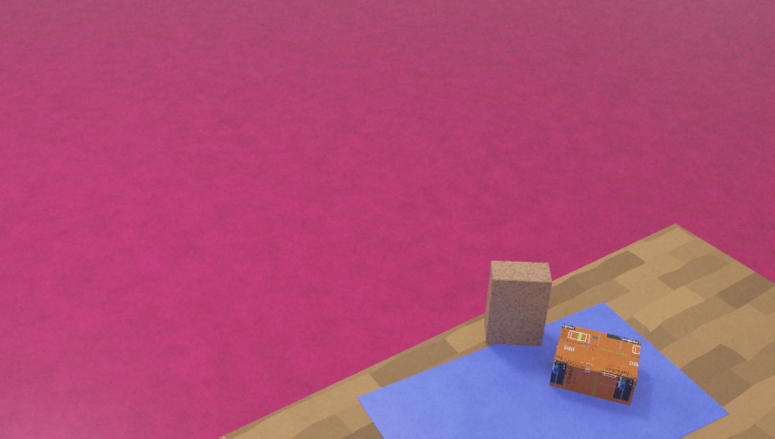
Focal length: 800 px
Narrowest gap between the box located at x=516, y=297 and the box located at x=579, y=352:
19 millimeters
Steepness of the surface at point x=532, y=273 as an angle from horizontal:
0 degrees
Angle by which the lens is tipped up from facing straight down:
55 degrees
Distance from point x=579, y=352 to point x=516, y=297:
91 millimeters
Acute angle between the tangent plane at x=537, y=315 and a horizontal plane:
90 degrees
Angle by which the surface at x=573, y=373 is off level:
90 degrees
